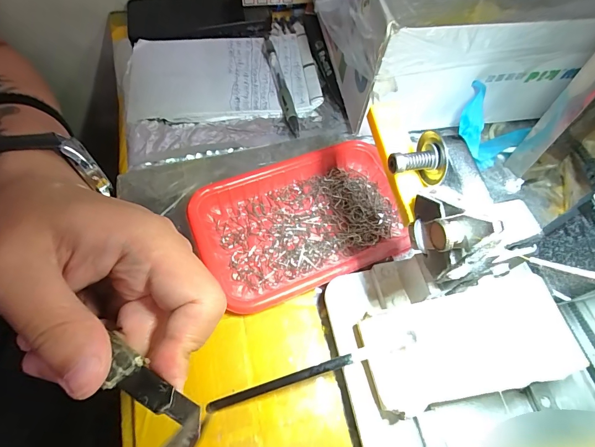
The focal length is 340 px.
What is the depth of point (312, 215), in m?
0.257
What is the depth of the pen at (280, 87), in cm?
34.9
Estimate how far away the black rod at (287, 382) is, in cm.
20.2
